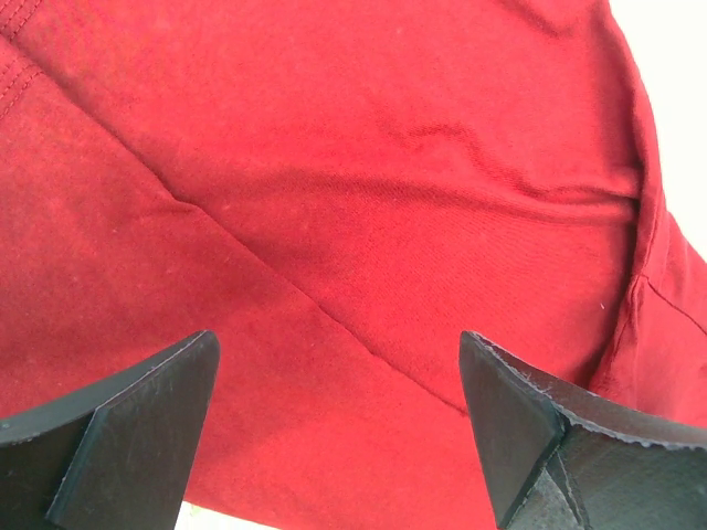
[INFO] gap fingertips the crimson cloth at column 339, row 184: 10 centimetres
